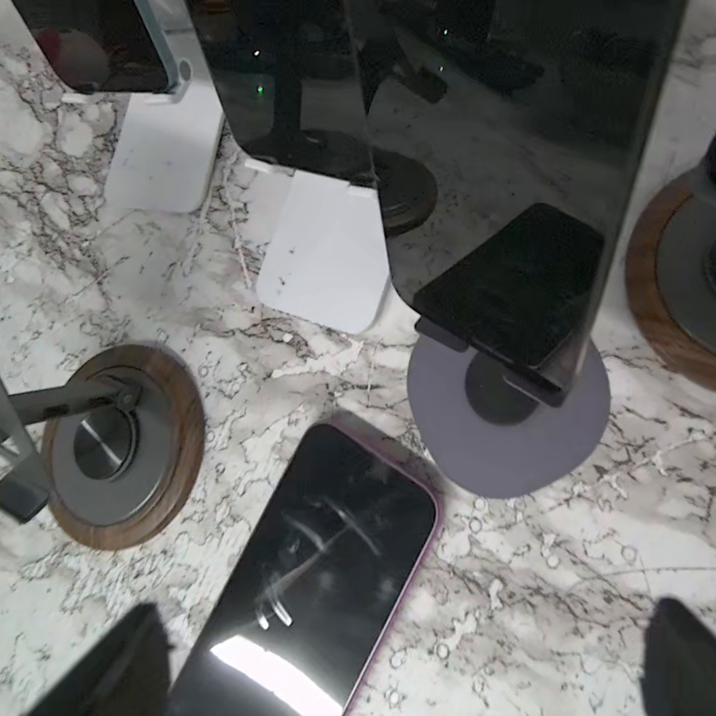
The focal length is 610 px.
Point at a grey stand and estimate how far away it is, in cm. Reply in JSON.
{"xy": [113, 409], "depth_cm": 30.7}
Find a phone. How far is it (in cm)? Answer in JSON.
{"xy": [327, 565], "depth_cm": 26.4}
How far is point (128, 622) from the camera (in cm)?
8.7
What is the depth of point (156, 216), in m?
0.35
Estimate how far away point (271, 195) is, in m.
0.33
